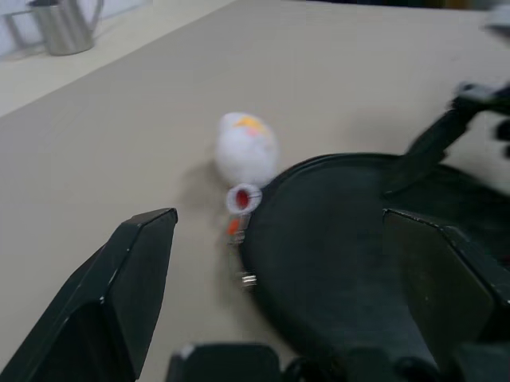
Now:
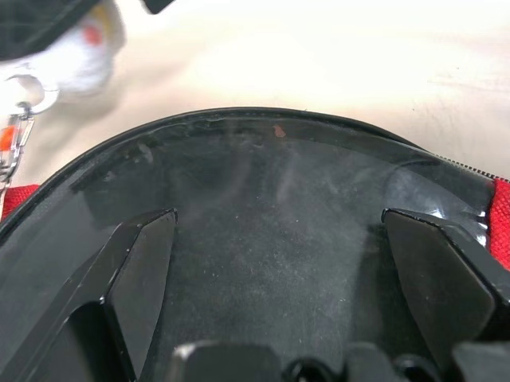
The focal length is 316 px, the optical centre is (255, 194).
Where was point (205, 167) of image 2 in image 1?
[354, 187]
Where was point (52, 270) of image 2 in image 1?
[283, 229]
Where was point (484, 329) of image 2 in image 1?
on the gripper
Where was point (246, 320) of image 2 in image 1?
[386, 263]
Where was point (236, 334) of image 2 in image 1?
[381, 269]
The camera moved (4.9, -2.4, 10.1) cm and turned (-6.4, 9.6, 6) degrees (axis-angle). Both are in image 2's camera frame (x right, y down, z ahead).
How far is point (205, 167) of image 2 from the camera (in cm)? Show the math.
Same point in image 1: (354, 187)
Lens distortion: small
With the camera's turn undone = (354, 187) rotated by (6.4, -9.6, -6) degrees = (296, 145)
Shift in x = 296 - 205 = 91 px
Pixels from centre = 296 - 255 = 41 px
Depth = (focal length × move right - pixels from centre × move ahead) / shift = (316 × 4.9 - 41 × 10.1) / 91 = (1548.4 - 414.1) / 91 = 1134.3 / 91 = 12.5 cm
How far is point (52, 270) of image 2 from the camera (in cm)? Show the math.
Same point in image 1: (283, 229)
Lens distortion: small
With the camera's turn undone = (283, 229) rotated by (6.4, -9.6, -6) degrees = (232, 193)
Shift in x = 232 - 52 = 180 px
Pixels from centre = 232 - 255 = -23 px
Depth = (focal length × move right - pixels from centre × move ahead) / shift = (316 × 4.9 - (-23) × 10.1) / 180 = (1548.4 - (-232.3)) / 180 = 1780.7 / 180 = 9.9 cm
